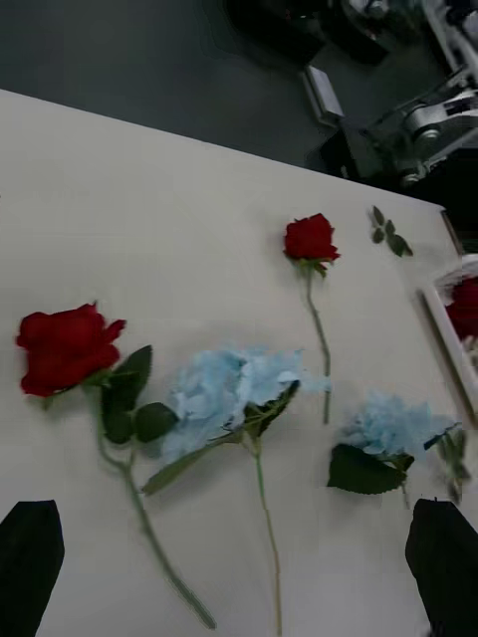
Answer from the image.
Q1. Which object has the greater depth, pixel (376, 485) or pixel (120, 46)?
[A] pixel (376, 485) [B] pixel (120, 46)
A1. B

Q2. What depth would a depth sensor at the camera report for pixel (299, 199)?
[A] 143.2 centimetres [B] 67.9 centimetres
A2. B

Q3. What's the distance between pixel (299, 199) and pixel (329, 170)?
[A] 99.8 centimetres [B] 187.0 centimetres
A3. B

